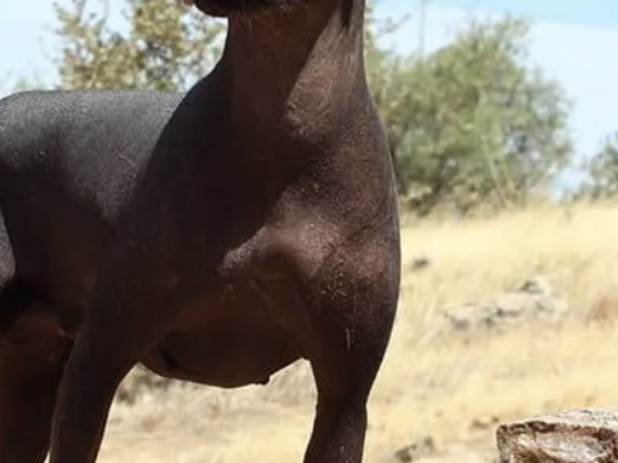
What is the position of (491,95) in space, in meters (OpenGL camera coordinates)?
(2.94, 2.20, -30.57)

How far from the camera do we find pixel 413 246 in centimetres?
1896

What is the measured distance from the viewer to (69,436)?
4.27m

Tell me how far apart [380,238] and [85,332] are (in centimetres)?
70

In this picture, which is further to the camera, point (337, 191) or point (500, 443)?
point (500, 443)

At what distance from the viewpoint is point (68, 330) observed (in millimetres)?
4846

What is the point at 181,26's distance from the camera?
16.3m

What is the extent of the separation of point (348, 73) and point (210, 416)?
10.3m

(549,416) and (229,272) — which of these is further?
(549,416)

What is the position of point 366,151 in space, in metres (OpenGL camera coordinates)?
(0.13, 0.18, -4.18)

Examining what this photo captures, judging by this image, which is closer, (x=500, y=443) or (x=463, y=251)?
(x=500, y=443)

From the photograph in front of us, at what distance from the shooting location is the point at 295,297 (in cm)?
414

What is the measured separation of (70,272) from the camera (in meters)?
4.67

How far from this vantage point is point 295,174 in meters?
4.09

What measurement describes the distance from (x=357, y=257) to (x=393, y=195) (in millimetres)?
216

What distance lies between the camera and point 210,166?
4.14m

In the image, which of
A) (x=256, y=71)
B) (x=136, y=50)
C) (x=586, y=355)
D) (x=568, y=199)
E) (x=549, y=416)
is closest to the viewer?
(x=256, y=71)

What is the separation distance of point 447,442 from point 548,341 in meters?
2.37

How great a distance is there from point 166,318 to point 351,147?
1.83 feet

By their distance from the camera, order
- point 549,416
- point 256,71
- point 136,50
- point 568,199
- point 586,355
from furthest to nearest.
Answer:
1. point 568,199
2. point 136,50
3. point 586,355
4. point 549,416
5. point 256,71

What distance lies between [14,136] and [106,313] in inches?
33.0

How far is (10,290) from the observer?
4844mm

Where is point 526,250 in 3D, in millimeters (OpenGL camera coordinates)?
(1998, -170, -17497)
